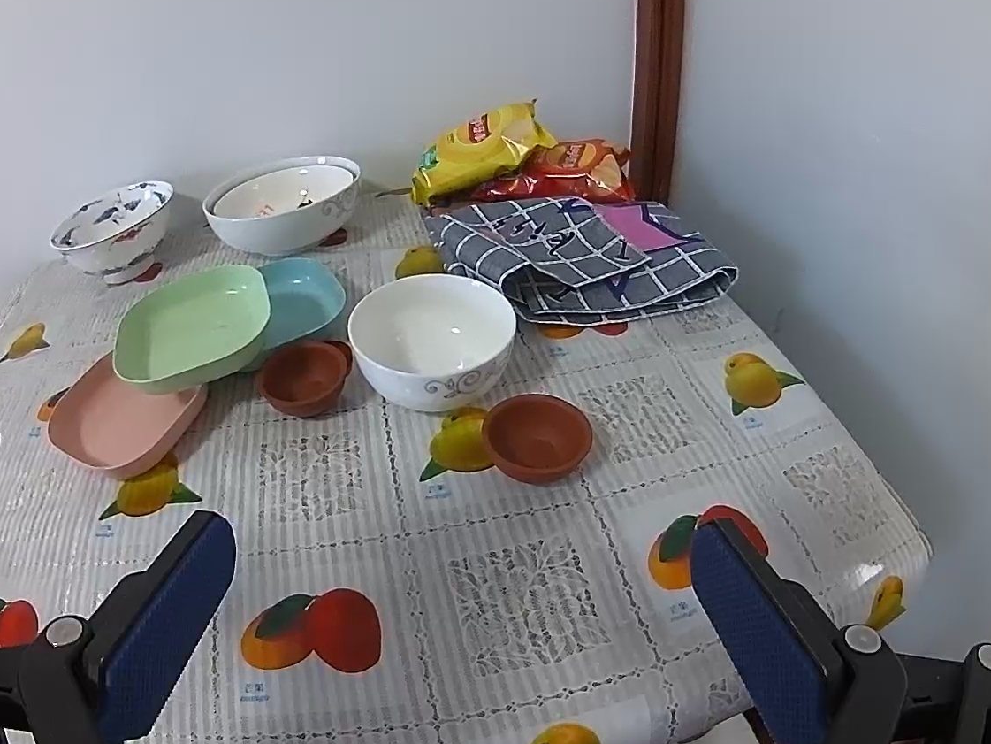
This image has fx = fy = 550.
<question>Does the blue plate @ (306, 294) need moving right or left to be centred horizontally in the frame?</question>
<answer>right</answer>
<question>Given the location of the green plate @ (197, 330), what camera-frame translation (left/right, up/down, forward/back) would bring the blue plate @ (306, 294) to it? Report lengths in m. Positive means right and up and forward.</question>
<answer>[-0.078, -0.040, -0.085]</answer>
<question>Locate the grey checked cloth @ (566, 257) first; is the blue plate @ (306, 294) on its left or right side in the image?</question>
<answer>left</answer>
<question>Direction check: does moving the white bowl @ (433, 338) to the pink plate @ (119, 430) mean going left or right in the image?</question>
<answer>left</answer>
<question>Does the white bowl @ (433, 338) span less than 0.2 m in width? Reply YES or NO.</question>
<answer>YES.</answer>
